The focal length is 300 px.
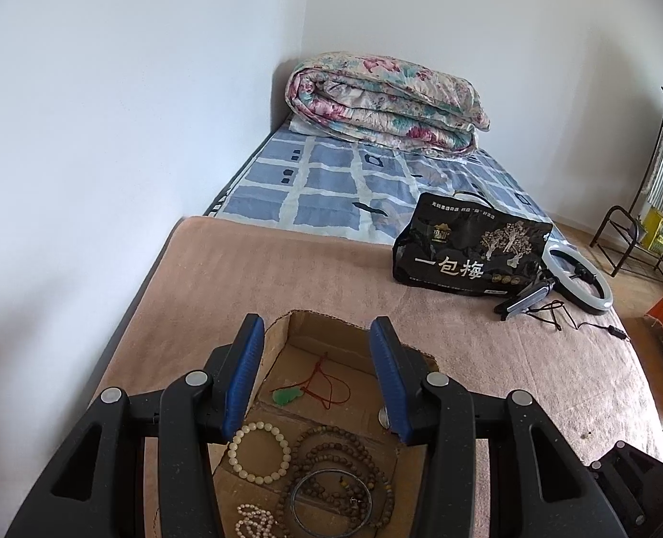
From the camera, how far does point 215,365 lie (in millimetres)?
85

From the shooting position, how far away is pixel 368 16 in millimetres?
998

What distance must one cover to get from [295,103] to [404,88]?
365 mm

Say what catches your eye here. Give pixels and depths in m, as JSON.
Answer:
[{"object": "rolled floral quilt", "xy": [386, 102], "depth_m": 0.877}, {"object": "blue checked bedsheet", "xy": [328, 185], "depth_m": 0.677}]

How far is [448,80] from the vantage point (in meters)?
0.81

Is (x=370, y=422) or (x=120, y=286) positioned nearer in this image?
(x=370, y=422)

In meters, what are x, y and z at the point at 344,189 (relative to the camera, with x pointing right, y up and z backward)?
(0.030, 0.184, -0.668)

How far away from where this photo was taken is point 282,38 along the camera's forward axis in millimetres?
761

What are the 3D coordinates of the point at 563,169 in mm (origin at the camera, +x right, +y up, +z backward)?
(1520, 600, -1393)

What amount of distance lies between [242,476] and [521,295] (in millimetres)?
480

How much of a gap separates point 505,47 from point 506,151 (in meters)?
0.61

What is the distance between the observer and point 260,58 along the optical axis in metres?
0.63

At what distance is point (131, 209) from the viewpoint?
0.30m

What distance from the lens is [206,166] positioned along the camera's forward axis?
19.91 inches

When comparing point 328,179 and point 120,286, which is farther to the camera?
point 328,179

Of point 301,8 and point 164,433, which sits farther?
point 301,8

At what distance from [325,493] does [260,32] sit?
0.90 meters

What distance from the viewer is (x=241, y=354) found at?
0.09 meters
